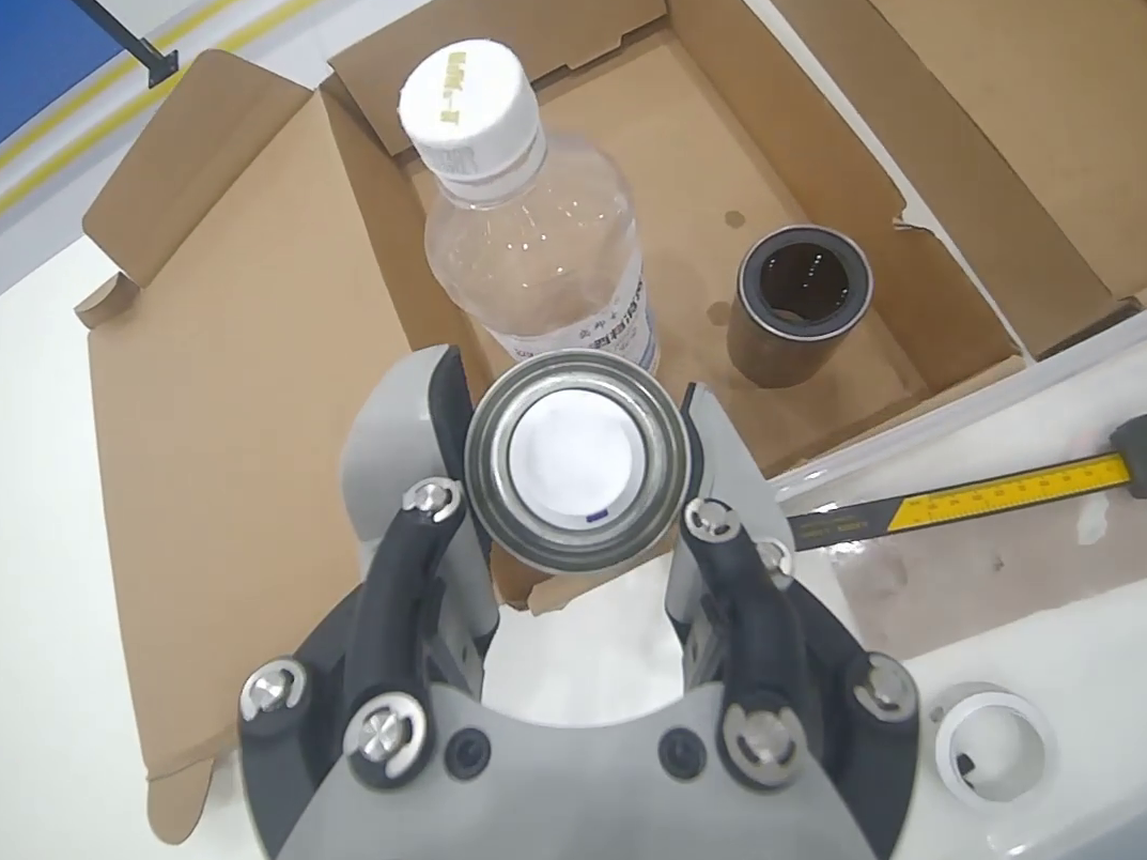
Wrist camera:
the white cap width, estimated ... 3 cm.
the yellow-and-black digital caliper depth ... 22 cm.
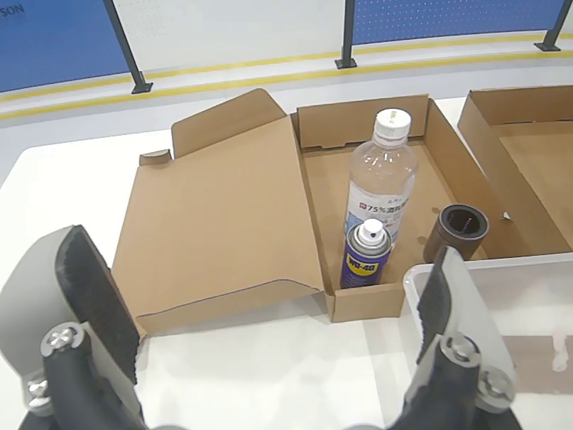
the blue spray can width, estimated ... 4 cm.
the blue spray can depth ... 32 cm.
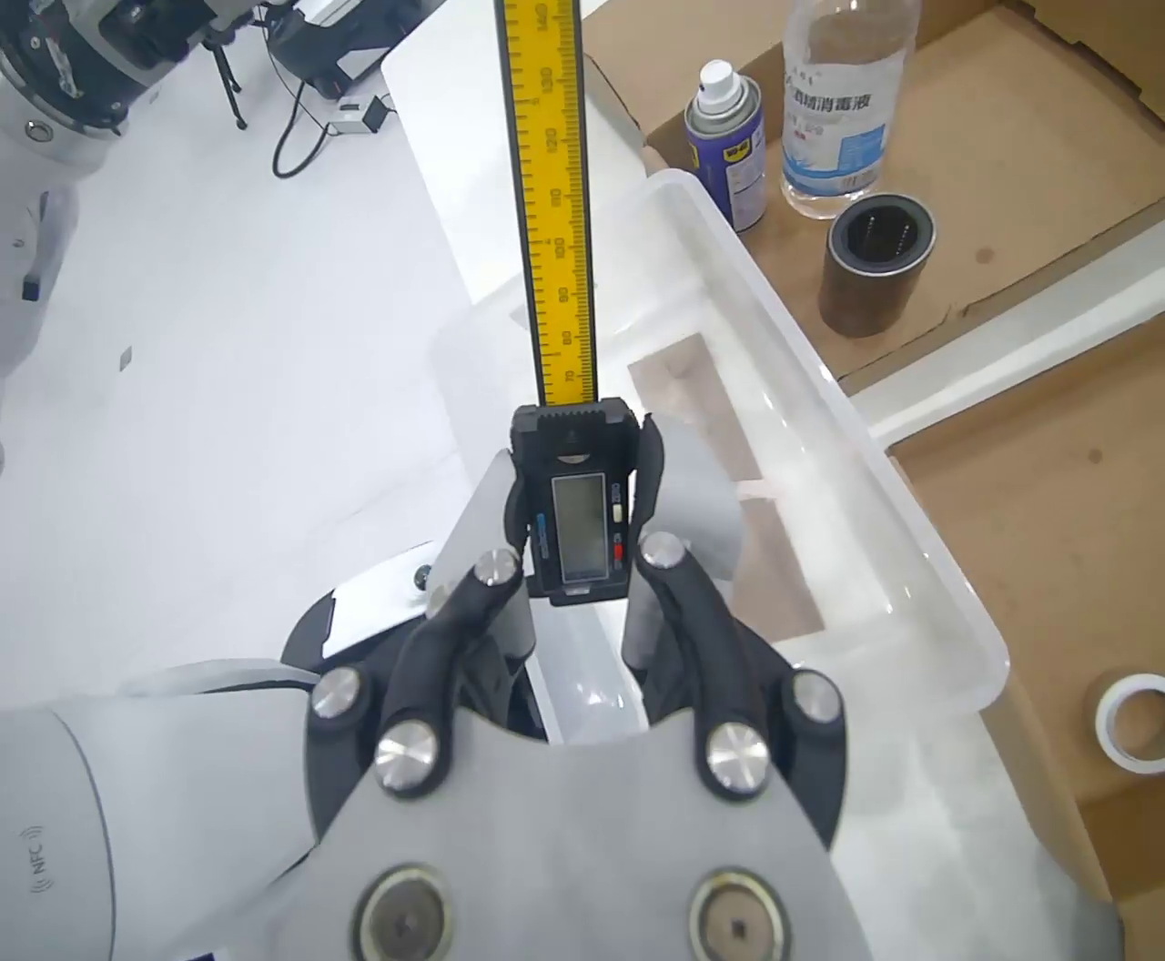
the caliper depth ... 9 cm.
